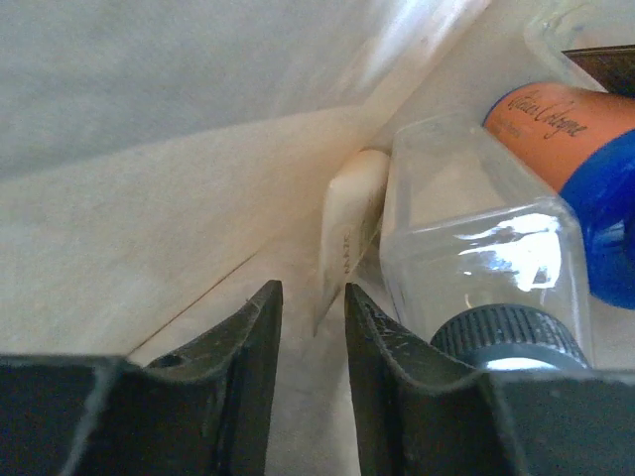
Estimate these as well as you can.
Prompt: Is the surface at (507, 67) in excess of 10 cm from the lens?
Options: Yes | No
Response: Yes

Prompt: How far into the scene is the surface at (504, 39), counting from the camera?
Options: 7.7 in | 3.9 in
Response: 7.7 in

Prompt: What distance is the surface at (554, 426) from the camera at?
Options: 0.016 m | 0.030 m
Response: 0.030 m

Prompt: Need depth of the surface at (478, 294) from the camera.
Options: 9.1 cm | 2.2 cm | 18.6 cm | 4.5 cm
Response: 9.1 cm

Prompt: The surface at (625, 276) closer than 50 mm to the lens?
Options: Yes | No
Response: No

